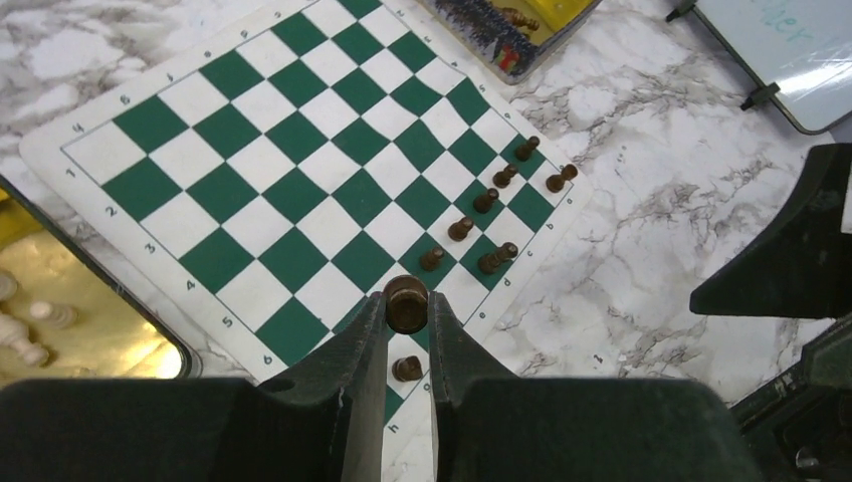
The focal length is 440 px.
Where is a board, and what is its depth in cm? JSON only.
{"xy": [282, 163], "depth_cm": 34.3}
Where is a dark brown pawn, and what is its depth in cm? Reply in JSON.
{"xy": [459, 228], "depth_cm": 35.2}
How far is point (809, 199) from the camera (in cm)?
24.0
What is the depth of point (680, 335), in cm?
41.2
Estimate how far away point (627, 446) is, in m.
0.031
